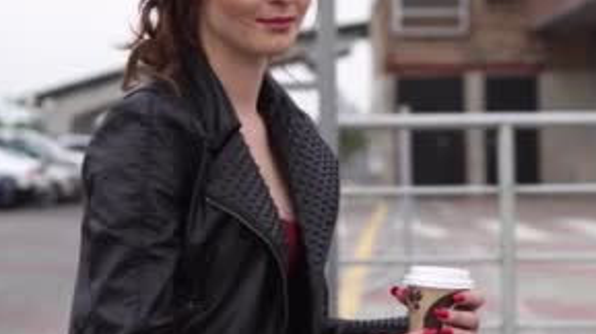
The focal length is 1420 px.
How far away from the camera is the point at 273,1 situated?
1705 mm

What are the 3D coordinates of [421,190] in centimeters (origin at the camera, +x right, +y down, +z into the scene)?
(50, 10, 575)

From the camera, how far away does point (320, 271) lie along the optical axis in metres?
1.76

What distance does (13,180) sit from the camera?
25.1 metres

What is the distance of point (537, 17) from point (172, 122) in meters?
28.7

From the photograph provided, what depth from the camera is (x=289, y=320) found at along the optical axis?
5.90ft

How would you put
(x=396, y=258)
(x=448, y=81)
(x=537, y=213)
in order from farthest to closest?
(x=448, y=81) > (x=537, y=213) > (x=396, y=258)

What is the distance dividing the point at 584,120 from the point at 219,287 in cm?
427

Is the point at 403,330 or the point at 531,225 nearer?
the point at 403,330

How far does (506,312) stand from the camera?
5751 millimetres

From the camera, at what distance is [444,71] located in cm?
3167

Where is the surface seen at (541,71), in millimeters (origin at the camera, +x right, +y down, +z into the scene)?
(5365, -2113, 31131)

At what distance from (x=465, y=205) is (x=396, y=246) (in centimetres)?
301

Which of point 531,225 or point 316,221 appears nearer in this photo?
point 316,221

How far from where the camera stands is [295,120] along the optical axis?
1.86 metres

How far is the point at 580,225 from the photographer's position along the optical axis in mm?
6601

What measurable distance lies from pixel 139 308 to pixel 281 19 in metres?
0.40

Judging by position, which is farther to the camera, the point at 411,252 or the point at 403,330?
the point at 411,252

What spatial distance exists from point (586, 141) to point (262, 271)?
25.8 metres

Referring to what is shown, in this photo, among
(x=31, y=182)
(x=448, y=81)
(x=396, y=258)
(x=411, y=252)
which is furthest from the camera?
(x=448, y=81)

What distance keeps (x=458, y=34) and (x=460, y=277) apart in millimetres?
30299

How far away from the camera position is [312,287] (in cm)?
176

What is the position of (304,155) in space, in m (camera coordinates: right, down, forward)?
(0.01, -0.01, 1.81)
